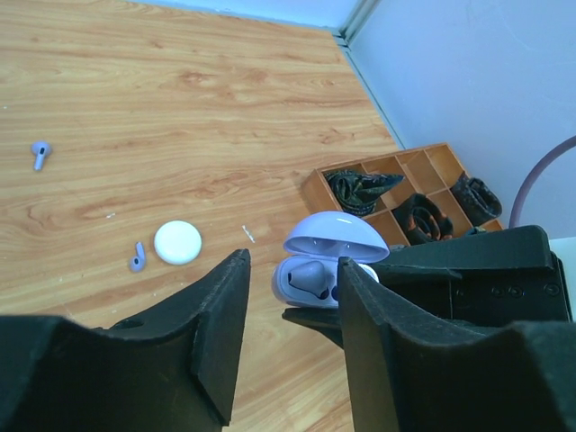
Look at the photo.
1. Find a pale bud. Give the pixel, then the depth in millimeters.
(x=137, y=263), 359 mm
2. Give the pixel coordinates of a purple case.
(x=326, y=261)
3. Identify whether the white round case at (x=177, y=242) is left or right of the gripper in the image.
Left
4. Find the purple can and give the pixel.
Purple can not found
